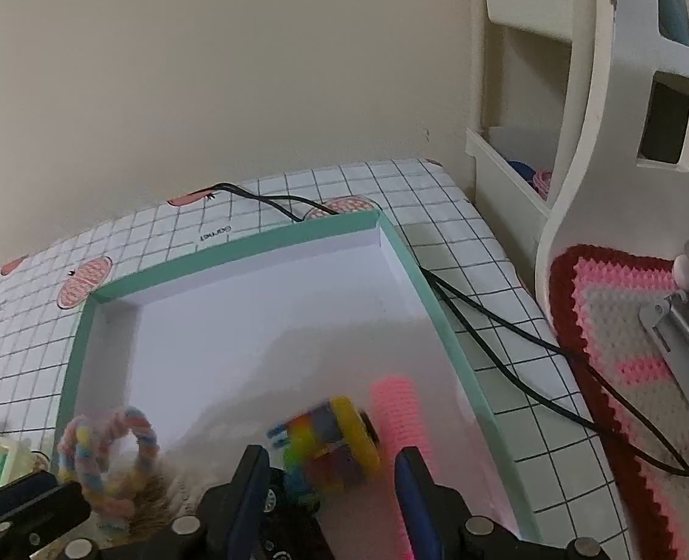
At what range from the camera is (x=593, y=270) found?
8.96 inches

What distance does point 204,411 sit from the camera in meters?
0.189

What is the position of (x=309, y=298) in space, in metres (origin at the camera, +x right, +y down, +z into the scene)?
(-0.023, 0.012, 0.243)

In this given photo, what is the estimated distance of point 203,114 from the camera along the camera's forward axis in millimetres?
400

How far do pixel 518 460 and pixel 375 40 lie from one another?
0.430 m

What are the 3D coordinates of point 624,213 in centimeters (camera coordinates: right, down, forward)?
(19.6, -5.8, 20.7)

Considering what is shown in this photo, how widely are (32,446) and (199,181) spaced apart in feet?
1.214

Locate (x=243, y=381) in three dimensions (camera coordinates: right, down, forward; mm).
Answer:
(-58, 57, 201)

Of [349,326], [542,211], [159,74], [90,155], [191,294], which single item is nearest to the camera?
[349,326]

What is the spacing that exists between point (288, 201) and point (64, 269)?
0.844 feet

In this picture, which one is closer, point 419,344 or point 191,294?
point 419,344

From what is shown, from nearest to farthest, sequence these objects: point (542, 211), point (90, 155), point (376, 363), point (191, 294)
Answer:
point (376, 363)
point (191, 294)
point (542, 211)
point (90, 155)

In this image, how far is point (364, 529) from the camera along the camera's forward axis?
13.9 cm

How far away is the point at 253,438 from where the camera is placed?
0.576 ft

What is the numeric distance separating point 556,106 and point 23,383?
693mm

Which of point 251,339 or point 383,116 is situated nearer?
point 251,339

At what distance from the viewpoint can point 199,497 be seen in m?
0.129

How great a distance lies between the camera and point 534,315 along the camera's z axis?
22.8 cm

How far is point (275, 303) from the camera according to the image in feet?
0.797

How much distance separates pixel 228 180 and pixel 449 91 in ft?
0.991

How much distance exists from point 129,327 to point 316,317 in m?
0.142

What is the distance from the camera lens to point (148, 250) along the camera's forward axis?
0.321m

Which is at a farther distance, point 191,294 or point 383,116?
point 383,116
